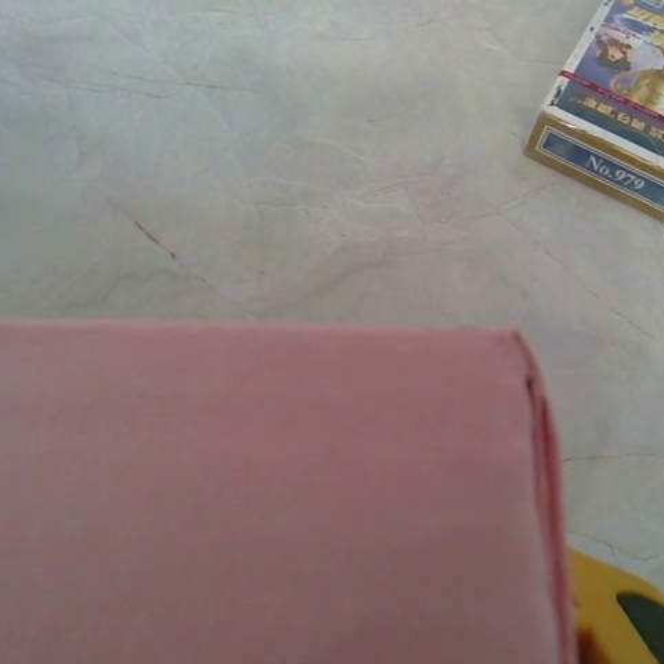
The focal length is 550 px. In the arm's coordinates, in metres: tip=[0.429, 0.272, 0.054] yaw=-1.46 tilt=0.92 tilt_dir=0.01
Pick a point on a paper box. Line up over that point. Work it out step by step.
Paper box: pixel (642, 118)
Where the gripper would land: (401, 555)
Offset right in the picture ≈ 0.072 m
Offset up in the picture ≈ 0.123 m
Picture right, in the arm's axes = (cos(yaw), sin(yaw)) = (cos(-1.46), sin(-1.46)) = (0.111, -0.994)
Picture up, in the arm's axes = (-sin(yaw), cos(yaw)) = (0.994, 0.111)
Move = offset right × picture right + offset up × picture up = 0.072 × (0.111, -0.994) + 0.123 × (0.994, 0.111) = (0.130, -0.058) m
Goal = tip + move = (0.429, 0.272) + (0.130, -0.058) = (0.559, 0.214) m
Length of the move = √(0.130² + (-0.058)²) = 0.142 m
Lined up to begin with (within 0.02 m)? 0.142 ≥ 0.02, so no
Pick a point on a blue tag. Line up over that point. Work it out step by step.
Blue tag: pixel (562, 148)
Where the gripper would land: (401, 555)
Offset right in the picture ≈ 0.049 m
Offset up in the picture ≈ 0.117 m
Picture right, in the arm's axes = (cos(yaw), sin(yaw)) = (cos(-1.46), sin(-1.46)) = (0.111, -0.994)
Picture up, in the arm's axes = (-sin(yaw), cos(yaw)) = (0.994, 0.111)
Move = offset right × picture right + offset up × picture up = 0.049 × (0.111, -0.994) + 0.117 × (0.994, 0.111) = (0.122, -0.036) m
Goal = tip + move = (0.429, 0.272) + (0.122, -0.036) = (0.551, 0.236) m
Length of the move = √(0.122² + (-0.036)²) = 0.127 m
Lined up to begin with (within 0.02 m)? 0.127 ≥ 0.02, so no
